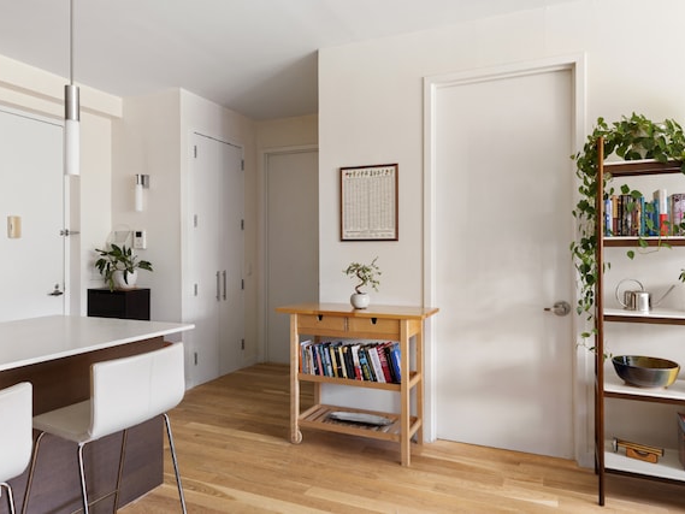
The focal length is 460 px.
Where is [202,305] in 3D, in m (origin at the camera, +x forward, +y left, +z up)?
(4.35, 1.31, -0.45)

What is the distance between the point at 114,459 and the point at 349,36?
286 centimetres

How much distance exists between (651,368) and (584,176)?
3.50 ft

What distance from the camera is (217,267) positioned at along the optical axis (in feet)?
14.9

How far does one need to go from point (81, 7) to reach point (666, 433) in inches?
162

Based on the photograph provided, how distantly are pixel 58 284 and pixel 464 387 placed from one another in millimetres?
3412

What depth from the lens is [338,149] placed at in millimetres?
3297

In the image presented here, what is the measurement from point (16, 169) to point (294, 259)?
2.58 metres

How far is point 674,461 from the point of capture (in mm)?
2329

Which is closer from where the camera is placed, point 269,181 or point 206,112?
point 206,112

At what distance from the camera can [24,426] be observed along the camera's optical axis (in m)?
1.35

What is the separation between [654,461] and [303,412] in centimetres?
210

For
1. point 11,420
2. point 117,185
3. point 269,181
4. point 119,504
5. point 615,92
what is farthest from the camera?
point 269,181

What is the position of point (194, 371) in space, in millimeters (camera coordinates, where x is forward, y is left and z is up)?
(4221, 1350, -1043)

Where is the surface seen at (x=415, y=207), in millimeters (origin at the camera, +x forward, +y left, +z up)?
(3063, -484, 326)

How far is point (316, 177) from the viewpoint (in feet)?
16.2

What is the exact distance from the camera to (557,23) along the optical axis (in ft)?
8.91

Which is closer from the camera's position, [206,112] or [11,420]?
[11,420]

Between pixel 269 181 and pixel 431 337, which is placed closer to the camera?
pixel 431 337

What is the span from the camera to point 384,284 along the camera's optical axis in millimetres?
3161

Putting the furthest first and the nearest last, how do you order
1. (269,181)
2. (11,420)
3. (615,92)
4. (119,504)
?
(269,181)
(615,92)
(119,504)
(11,420)

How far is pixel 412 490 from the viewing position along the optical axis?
2.41m

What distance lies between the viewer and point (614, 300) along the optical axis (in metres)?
2.63
